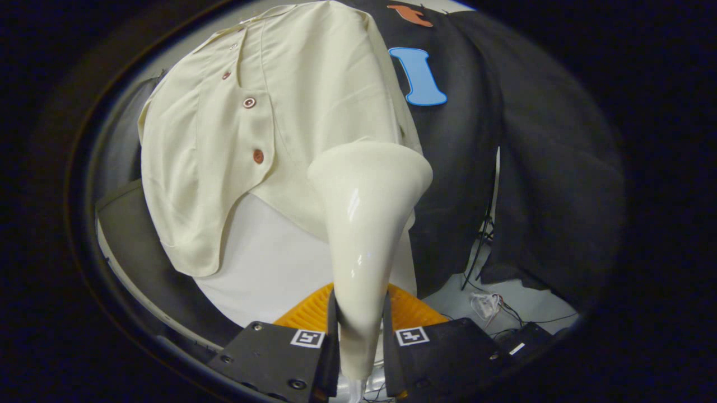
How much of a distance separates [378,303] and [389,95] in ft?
0.755

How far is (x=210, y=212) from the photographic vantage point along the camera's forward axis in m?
0.154

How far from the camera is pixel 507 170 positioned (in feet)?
1.944

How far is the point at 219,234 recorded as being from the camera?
163 millimetres

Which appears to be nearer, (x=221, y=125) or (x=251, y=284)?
(x=221, y=125)

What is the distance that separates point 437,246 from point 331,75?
0.851 m

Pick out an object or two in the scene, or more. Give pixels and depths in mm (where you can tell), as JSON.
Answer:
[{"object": "garment steamer", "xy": [367, 224], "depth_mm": 113}, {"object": "shirt", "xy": [269, 129], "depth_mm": 148}, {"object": "dark booth wall", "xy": [532, 168]}]

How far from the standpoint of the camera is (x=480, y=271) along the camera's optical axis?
3.436 feet

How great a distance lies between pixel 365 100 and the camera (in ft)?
0.523

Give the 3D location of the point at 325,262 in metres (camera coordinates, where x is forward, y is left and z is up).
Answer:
(0.183, 0.038, -0.064)

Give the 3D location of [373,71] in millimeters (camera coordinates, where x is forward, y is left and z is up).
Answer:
(150, -14, 178)

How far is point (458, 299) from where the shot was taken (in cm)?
104.5

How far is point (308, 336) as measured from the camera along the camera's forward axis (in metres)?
0.061

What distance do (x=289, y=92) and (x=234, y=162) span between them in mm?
99

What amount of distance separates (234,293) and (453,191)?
73.8 centimetres

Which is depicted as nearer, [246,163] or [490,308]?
[246,163]

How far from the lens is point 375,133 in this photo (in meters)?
0.173

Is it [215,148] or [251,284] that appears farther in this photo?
[251,284]
